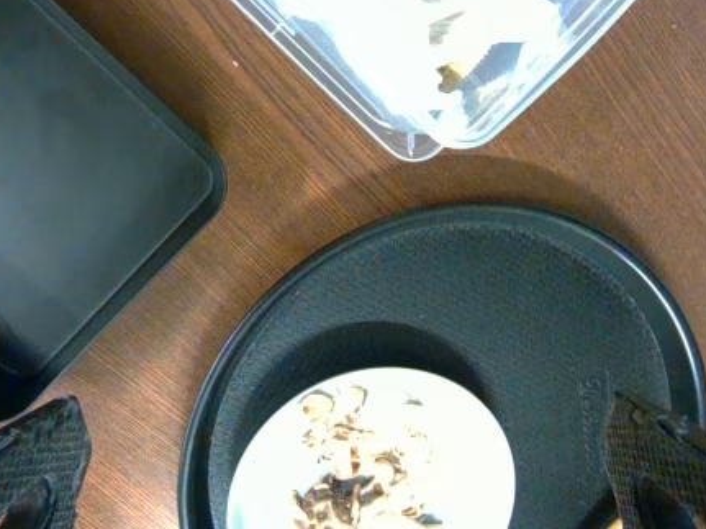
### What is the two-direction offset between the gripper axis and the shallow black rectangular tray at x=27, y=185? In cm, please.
left 17.9; down 3.1

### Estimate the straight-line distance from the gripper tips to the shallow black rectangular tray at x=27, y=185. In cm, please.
27.2

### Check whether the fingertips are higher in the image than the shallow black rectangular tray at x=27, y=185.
no

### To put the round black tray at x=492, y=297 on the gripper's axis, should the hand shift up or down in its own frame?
down

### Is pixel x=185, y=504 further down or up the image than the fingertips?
down

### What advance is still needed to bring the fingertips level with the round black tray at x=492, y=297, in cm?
22.6

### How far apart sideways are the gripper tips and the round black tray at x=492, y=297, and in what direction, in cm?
right 9.2

